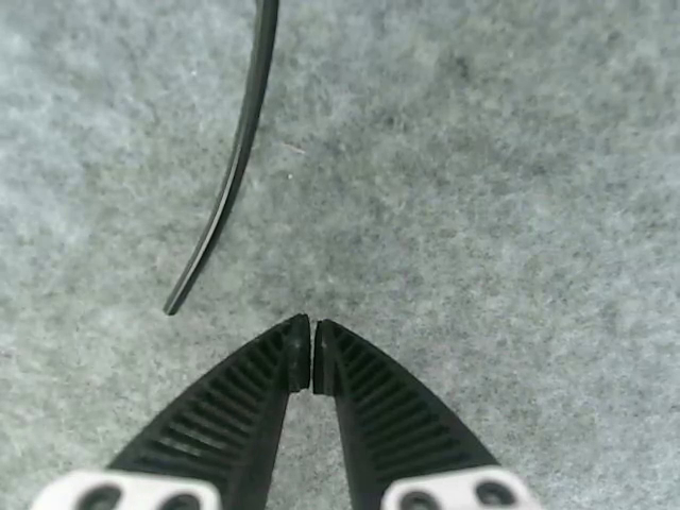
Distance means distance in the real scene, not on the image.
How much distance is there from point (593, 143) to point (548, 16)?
3.2 centimetres

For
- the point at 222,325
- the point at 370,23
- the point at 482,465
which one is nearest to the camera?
the point at 482,465

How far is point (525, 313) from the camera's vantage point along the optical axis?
13.1 cm

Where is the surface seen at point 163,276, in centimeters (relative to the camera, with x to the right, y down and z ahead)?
(-4.9, 0.6, 12.5)

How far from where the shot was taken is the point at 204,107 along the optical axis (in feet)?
0.369

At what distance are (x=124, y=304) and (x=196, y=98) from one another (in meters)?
0.057

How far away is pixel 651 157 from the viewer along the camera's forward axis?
0.391 ft

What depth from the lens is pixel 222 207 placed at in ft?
0.390

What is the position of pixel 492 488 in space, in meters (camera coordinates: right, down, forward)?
(0.022, 0.037, 0.076)

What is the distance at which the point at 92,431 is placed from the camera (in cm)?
13.9

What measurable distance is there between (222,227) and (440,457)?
74 mm

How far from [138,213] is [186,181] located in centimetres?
1.5

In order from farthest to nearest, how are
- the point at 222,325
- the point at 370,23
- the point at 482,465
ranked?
the point at 222,325 > the point at 370,23 > the point at 482,465

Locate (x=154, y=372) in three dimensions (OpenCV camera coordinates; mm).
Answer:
(-54, 32, 134)

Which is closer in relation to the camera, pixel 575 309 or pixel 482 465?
pixel 482 465

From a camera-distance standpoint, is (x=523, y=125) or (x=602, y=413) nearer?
(x=523, y=125)

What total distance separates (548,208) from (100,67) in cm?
11.3

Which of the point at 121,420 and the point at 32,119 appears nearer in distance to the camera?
the point at 32,119

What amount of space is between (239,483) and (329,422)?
0.212 feet

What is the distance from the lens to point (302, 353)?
11.3 centimetres

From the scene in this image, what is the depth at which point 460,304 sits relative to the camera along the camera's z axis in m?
0.130

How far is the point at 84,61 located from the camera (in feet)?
0.357

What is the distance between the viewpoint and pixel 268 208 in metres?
0.120
